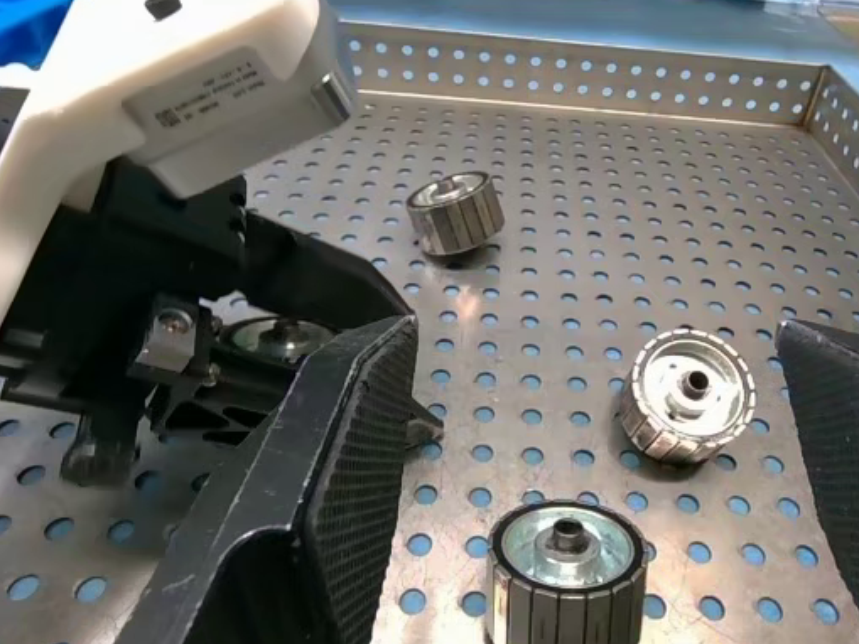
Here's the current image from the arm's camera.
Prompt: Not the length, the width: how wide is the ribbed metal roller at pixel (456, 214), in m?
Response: 0.034m

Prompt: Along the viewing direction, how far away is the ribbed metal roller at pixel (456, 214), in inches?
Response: 9.9in

